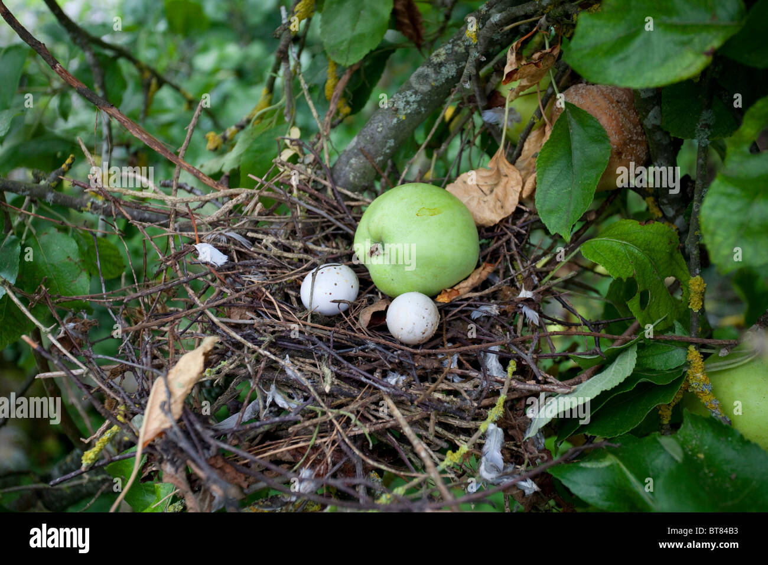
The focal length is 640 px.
Distance from the green apple near (416, 240) to the white egg near (329, 288) in cm? Digits only. Answer: 5.6
Tell me how far into the scene the nest of sticks near (320, 367) sits, measured from the camera. (in cm) Digits only. Answer: 33.3
Tell me the distance from the camera to the green leaf near (570, 168). (in cm) Digits only. Answer: 34.3
How far is the green leaf near (570, 168) from the dry brown leaf near (176, 390) in cm? Digits only. Answer: 22.8
is the camera less than 72 centimetres away from the white egg near (329, 288)
Write 1 for yes and 0 for no. Answer: 1
Is the dry brown leaf near (176, 390) more in the foreground than the green apple near (416, 240)? Write 1 for yes and 0 for no. Answer: 1
